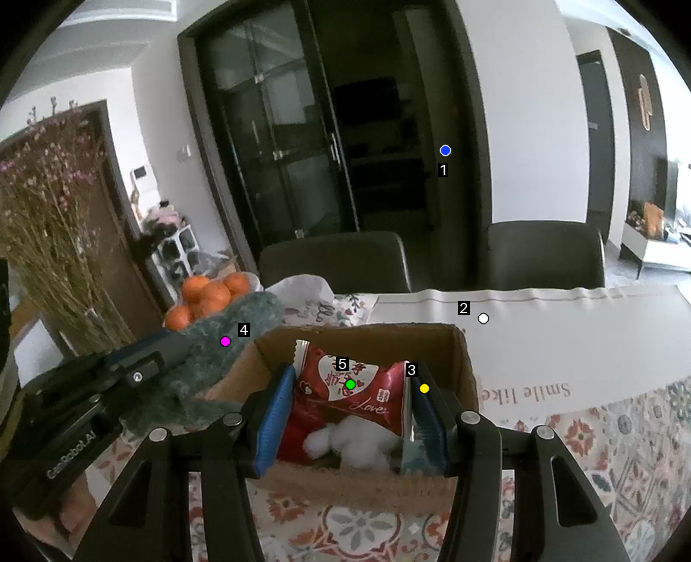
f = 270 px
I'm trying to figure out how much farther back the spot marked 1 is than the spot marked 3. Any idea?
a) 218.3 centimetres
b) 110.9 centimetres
b
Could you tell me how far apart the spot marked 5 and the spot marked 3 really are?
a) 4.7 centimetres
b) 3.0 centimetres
b
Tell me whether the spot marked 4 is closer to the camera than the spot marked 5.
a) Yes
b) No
b
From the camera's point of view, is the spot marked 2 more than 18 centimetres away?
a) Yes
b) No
a
